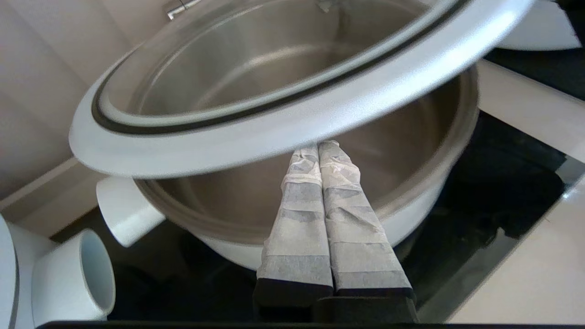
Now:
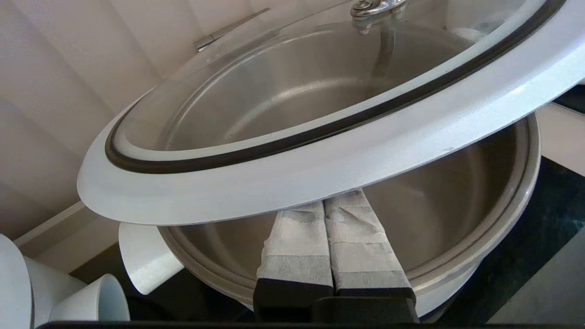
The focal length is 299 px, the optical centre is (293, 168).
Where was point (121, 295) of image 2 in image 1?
[103, 250]
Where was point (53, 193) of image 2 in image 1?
[23, 162]
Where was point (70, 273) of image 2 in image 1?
[50, 237]
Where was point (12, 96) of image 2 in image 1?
out of view
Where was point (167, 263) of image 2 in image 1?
[147, 216]
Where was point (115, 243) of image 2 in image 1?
[93, 209]
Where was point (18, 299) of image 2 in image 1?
[1, 253]
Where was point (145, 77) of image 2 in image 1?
[113, 43]
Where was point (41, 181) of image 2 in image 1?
[10, 150]
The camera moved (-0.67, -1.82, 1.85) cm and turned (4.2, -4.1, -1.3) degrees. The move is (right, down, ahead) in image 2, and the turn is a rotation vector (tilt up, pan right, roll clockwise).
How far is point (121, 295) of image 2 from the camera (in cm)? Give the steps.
In image 1: (103, 250)
Lens distortion: small
With the camera's turn undone = (103, 250) rotated by (-4.2, 4.1, 1.3) degrees = (126, 266)
Shift in y = 266 - 295 = -29 px
Pixels from centre = 266 - 168 = 98 px
Depth = (focal length * move down - pixels from centre * move ahead) / shift = (299 * (-1.82) - 98 * 1.85) / (-29) = (-544.18 - 181.3) / (-29) = -725.48 / (-29) = 25.0 cm
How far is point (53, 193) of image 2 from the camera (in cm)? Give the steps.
In image 1: (23, 162)
Lens distortion: small
With the camera's turn undone = (23, 162) rotated by (-4.2, 4.1, 1.3) degrees = (59, 178)
Shift in y = 178 - 193 = -15 px
Pixels from centre = 178 - 168 = 10 px
Depth = (focal length * move down - pixels from centre * move ahead) / shift = (299 * (-1.82) - 10 * 1.85) / (-15) = (-544.18 - 18.5) / (-15) = -562.68 / (-15) = 37.5 cm
